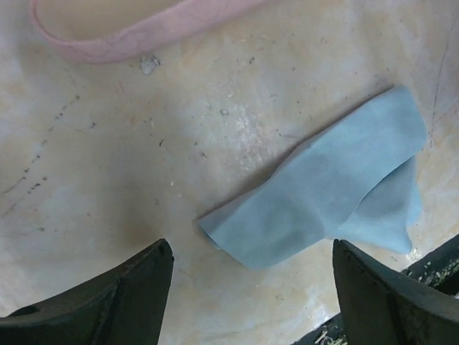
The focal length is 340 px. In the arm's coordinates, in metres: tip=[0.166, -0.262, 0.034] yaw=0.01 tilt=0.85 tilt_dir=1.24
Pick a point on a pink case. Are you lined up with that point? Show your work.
Pink case: pixel (188, 17)
Spot straight below the gripper: (243, 243)
Offset right in the image ≈ -0.032 m
Offset up in the image ≈ 0.079 m
Image right, in the arm's axes = (cos(yaw), sin(yaw)) = (cos(0.01), sin(0.01)) = (1.000, 0.010)
Image up, in the arm's axes = (-sin(yaw), cos(yaw)) = (-0.010, 1.000)
Move = offset right · image right + offset up · image up = -0.032 · (1.000, 0.010) + 0.079 · (-0.010, 1.000) = (-0.033, 0.079) m
Goal = tip + move = (0.166, -0.262) + (-0.033, 0.079) = (0.133, -0.183) m
Distance to move = √((-0.033)² + 0.079²) = 0.086 m
Lined up (within 0.02 m)? 0.086 ≥ 0.02, so no
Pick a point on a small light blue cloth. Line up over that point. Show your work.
Small light blue cloth: pixel (345, 186)
Spot straight below the gripper: (243, 243)
Offset right in the image ≈ 0.054 m
Offset up in the image ≈ 0.027 m
Image right, in the arm's axes = (cos(yaw), sin(yaw)) = (cos(0.01), sin(0.01)) = (1.000, 0.010)
Image up, in the arm's axes = (-sin(yaw), cos(yaw)) = (-0.010, 1.000)
Move = offset right · image right + offset up · image up = 0.054 · (1.000, 0.010) + 0.027 · (-0.010, 1.000) = (0.054, 0.028) m
Goal = tip + move = (0.166, -0.262) + (0.054, 0.028) = (0.220, -0.234) m
Distance to move = √(0.054² + 0.028²) = 0.061 m
Lined up to begin with (within 0.02 m)? 0.061 ≥ 0.02, so no
